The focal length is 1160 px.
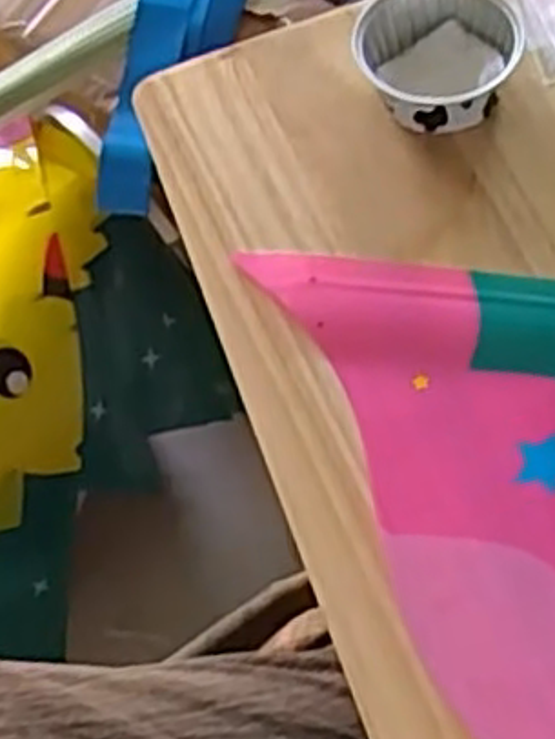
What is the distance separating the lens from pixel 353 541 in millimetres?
508

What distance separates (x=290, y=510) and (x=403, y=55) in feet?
0.84

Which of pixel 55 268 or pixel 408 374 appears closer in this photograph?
pixel 408 374

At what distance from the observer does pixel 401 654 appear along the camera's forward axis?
47.9cm

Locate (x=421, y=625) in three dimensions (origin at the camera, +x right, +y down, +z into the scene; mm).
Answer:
(61, 108, 484)

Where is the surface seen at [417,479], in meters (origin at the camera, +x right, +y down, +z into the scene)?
(0.063, 0.049, 0.515)

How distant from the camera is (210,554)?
1099 mm

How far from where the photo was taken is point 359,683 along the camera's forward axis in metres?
0.48

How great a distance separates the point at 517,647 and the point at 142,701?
0.523 feet

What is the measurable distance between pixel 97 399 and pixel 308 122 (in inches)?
16.78

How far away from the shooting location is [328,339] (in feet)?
1.81

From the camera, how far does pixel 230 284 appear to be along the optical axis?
576 millimetres

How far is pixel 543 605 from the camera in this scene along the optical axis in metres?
0.48

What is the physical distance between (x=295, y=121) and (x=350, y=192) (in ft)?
0.17

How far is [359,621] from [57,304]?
19.59 inches

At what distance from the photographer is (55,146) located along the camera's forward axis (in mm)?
1001

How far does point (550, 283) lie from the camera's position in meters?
0.54

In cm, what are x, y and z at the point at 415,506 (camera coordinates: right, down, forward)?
(6.1, 6.1, 50.8)

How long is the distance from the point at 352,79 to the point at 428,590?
11.29 inches
